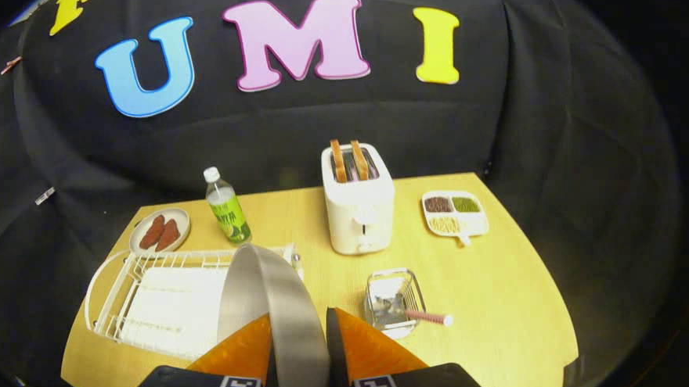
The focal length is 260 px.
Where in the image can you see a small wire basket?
[392, 299]

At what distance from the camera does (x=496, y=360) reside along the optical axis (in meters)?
0.258

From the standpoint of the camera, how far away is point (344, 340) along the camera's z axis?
4.00 inches

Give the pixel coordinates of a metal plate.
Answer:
(273,292)

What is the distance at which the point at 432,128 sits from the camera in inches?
30.27

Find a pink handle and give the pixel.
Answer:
(428, 317)

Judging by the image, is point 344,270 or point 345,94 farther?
point 345,94

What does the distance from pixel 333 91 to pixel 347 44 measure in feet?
0.525

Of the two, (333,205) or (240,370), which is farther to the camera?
(333,205)

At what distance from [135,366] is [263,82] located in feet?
2.586

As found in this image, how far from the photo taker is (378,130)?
735mm

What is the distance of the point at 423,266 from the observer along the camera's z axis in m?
0.446

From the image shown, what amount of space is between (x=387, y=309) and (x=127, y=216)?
0.953 metres

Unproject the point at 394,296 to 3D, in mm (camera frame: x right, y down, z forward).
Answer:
(85, 189, 380)

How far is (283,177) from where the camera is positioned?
76.1 centimetres

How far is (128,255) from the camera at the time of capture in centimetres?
46.9

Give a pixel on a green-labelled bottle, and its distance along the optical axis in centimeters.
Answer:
[227,206], 45.0 centimeters

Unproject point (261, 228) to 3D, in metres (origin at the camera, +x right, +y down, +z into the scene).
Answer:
(-0.189, 0.093, 0.564)

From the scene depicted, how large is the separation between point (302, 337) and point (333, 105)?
662 mm

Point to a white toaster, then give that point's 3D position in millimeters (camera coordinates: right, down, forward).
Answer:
(358, 202), at (22, 17, 404)

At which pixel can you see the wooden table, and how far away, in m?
(500,284), 0.389 m

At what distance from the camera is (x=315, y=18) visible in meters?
0.499

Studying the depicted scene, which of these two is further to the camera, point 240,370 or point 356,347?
point 356,347
